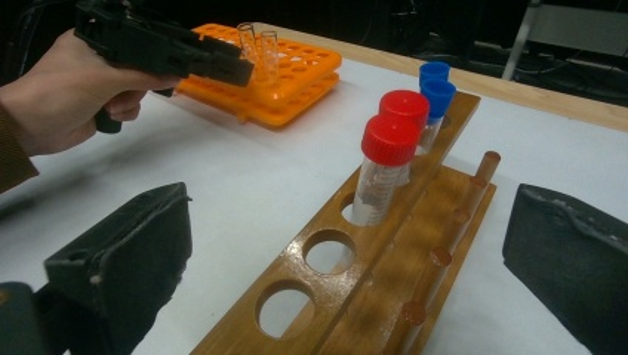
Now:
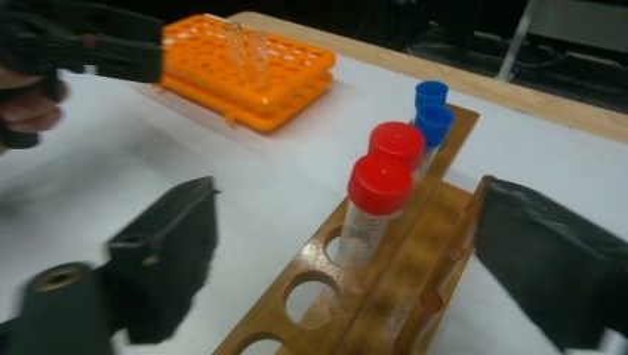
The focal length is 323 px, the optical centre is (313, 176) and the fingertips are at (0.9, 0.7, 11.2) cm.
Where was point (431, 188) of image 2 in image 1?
[436, 160]
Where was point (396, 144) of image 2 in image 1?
[403, 107]
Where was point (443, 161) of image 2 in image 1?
[447, 137]
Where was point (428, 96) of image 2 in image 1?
[431, 74]
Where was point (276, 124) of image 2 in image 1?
[286, 120]
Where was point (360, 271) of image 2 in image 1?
[372, 229]
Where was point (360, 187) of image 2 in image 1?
[373, 141]
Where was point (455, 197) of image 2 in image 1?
[460, 181]
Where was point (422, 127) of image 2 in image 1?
[427, 96]
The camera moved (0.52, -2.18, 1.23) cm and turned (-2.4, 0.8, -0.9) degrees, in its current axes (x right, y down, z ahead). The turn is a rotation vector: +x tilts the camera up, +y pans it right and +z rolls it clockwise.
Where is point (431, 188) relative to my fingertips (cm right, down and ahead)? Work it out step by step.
Match in image 1: (436, 160)
Lens distortion: small
Corrected for the turn = (436, 160) rotated by (2.4, -0.8, 0.9) degrees = (432, 148)
Parallax in y = 148 − 188 = -40 px
Pixels from centre = 148 − 176 = -28 px
Depth = (focal length × move down − pixels from centre × move ahead) ÷ parallax = (323 × (-2.18) − (-28) × 1.23) ÷ (-40) = (-704.14 − (-34.44)) ÷ (-40) = -669.7 ÷ (-40) = 16.7 cm
Right of the camera = (x − centre x) × depth ÷ focal length = (431 − 313) × 16.7 ÷ 323 = 6.1 cm
Down from the camera = (y − centre y) × depth ÷ focal length = (188 − 176) × 16.7 ÷ 323 = 0.6 cm
Offset = (right, down, depth) − fingertips = (6.1, 0.6, 16.7) − (0.9, 0.7, 11.2) = (5.2, -0.1, 5.5) cm
Between the fingers? no
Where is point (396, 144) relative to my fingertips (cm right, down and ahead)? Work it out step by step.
Match in image 1: (403, 107)
Lens distortion: small
Corrected for the turn = (403, 107) rotated by (2.4, -0.8, 0.9) degrees = (400, 94)
Parallax in y = 94 − 144 = -50 px
Pixels from centre = 94 − 176 = -82 px
Depth = (focal length × move down − pixels from centre × move ahead) ÷ parallax = (323 × (-2.18) − (-82) × 1.23) ÷ (-50) = (-704.14 − (-100.86)) ÷ (-50) = -603.28 ÷ (-50) = 12.1 cm
Right of the camera = (x − centre x) × depth ÷ focal length = (396 − 313) × 12.1 ÷ 323 = 3.1 cm
Down from the camera = (y − centre y) × depth ÷ focal length = (144 − 176) × 12.1 ÷ 323 = -1.2 cm
Offset = (right, down, depth) − fingertips = (3.1, -1.2, 12.1) − (0.9, 0.7, 11.2) = (2.2, -1.9, 0.9) cm
Between the fingers? maybe
